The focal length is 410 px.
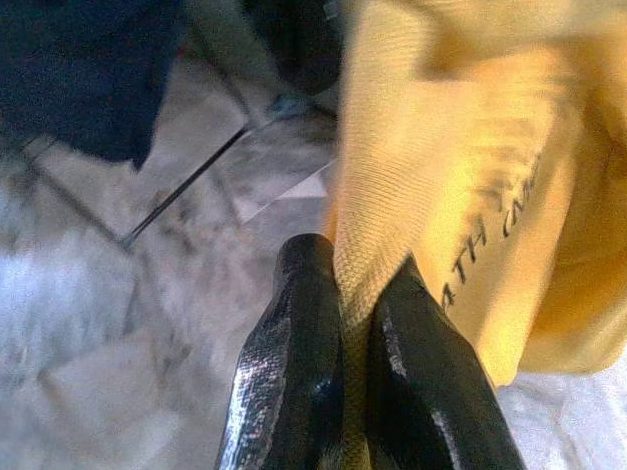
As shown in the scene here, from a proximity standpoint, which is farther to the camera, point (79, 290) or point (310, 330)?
point (79, 290)

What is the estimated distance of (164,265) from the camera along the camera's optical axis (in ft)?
3.500

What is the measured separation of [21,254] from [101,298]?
359mm

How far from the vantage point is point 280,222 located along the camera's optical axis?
1081 mm

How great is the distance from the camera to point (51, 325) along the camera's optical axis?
1020 mm

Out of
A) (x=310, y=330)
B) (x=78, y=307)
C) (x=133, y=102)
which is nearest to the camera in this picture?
(x=310, y=330)

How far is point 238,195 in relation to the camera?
3.837 feet

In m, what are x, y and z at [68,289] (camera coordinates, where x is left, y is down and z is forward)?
(0.650, 0.145, 1.076)

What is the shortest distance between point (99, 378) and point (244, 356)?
40.41 inches

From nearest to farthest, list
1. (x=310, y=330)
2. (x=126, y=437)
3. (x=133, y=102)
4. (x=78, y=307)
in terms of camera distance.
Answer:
(x=310, y=330)
(x=133, y=102)
(x=126, y=437)
(x=78, y=307)

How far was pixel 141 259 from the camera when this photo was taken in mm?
1092

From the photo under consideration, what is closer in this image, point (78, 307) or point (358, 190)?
point (358, 190)

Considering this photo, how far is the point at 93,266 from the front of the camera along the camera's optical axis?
1107 millimetres

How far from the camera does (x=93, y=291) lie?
105.7 centimetres

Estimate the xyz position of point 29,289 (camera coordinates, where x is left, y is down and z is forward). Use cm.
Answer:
(77.0, 14.8, 110.0)

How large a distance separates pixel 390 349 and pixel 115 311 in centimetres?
108.9

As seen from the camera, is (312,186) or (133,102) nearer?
(133,102)

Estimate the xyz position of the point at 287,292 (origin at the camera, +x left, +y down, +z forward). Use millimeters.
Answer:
(4, 9, 66)

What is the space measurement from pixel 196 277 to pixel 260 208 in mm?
253

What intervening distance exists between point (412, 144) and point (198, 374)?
36.03 inches

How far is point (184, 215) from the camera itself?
3.805 feet

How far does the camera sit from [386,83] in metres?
0.070

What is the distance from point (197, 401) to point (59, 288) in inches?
20.91
